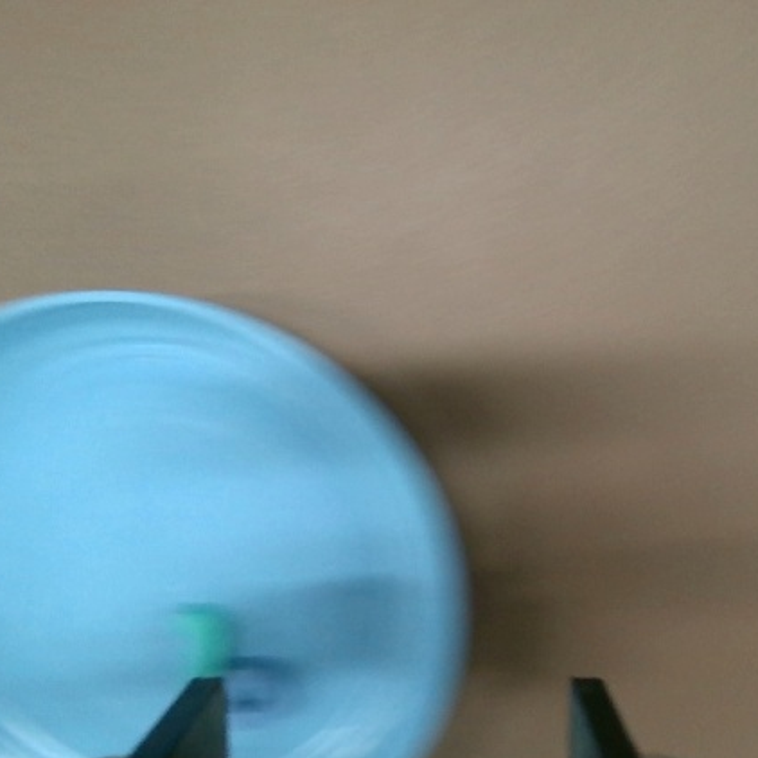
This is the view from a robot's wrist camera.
**Compared with the jaws, is the blue plate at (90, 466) on the left or the right?**
left

**How far in front of the tool tip does the blue plate sit along the gripper's axis, ignoring sideways offset? [millimetres] A rough figure will do. Just the number.**
67

**Tool frame: the blue plate's up/down offset from the tool axis? [millimetres] A rough figure will do.**
up by 48

